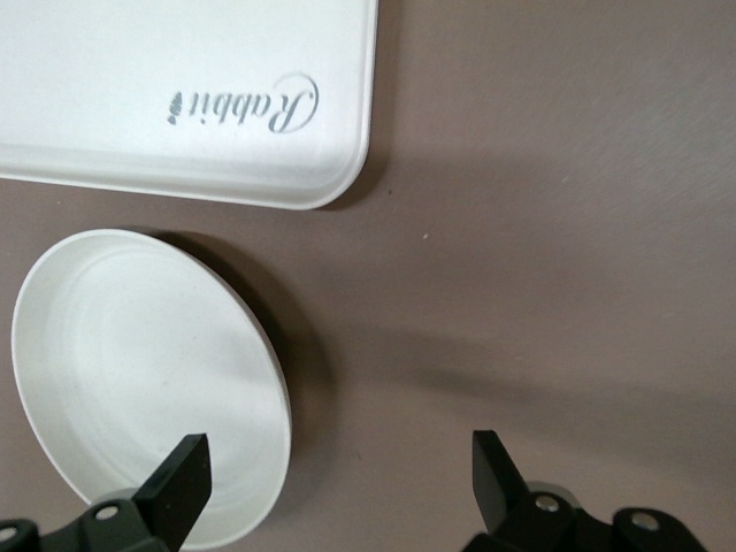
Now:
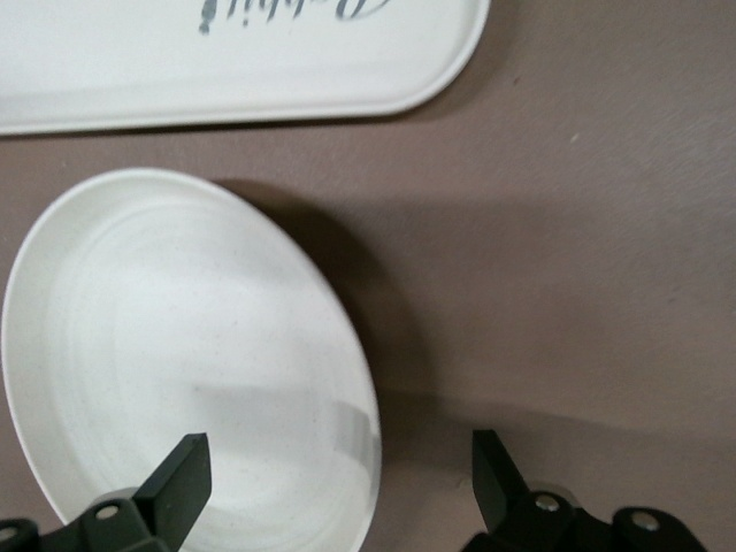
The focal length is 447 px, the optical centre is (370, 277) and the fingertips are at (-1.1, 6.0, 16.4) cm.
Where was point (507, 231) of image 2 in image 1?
[382, 291]
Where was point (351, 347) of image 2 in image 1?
[276, 361]
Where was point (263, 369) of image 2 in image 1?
[215, 372]
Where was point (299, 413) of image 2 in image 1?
[241, 404]
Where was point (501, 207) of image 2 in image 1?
[379, 275]
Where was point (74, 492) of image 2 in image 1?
[70, 455]
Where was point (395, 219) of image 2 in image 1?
[308, 275]
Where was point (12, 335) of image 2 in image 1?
[20, 336]
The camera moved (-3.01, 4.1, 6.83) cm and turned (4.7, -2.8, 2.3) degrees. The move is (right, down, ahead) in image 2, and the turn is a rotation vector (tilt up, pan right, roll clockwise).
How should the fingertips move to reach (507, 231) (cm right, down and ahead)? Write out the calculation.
Match in image 1: (382, 291)
Lens distortion: small
With the camera's turn undone = (382, 291) rotated by (-4.7, 2.8, -2.3) degrees = (405, 327)
Shift in x = 405 - 507 = -102 px
Pixels from centre = 405 - 370 = 35 px
Depth = (focal length * move right - pixels from centre * move ahead) / shift = (447 * (-3.01) - 35 * 6.83) / (-102) = (-1345.47 - 239.05) / (-102) = -1584.52 / (-102) = 15.5 cm
Right of the camera = (x - centre x) * depth / focal length = (507 - 370) * 15.5 / 447 = 4.8 cm
Down from the camera = (y - centre y) * depth / focal length = (231 - 277) * 15.5 / 447 = -1.6 cm
From the fingertips = (right, down, depth) - fingertips = (4.8, -1.6, 15.5) - (-1.1, 6.0, 16.4) = (5.9, -7.6, -0.9) cm
Between the fingers? no
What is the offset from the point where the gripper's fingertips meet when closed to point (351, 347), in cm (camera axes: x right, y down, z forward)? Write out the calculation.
Match in image 1: (276, 361)
Lens distortion: small
With the camera's turn undone = (276, 361) rotated by (-4.7, 2.8, -2.3) degrees = (301, 402)
Shift in y = 402 - 347 = 55 px
Pixels from centre = 402 - 277 = 125 px
Depth = (focal length * move down - pixels from centre * move ahead) / shift = (447 * 4.1 - 125 * 6.83) / 55 = (1832.7 - 853.75) / 55 = 978.95 / 55 = 17.8 cm
Right of the camera = (x - centre x) * depth / focal length = (351 - 370) * 17.8 / 447 = -0.8 cm
Down from the camera = (y - centre y) * depth / focal length = (347 - 277) * 17.8 / 447 = 2.8 cm
From the fingertips = (right, down, depth) - fingertips = (-0.8, 2.8, 17.8) - (-1.1, 6.0, 16.4) = (0.3, -3.2, 1.4) cm
Between the fingers? no
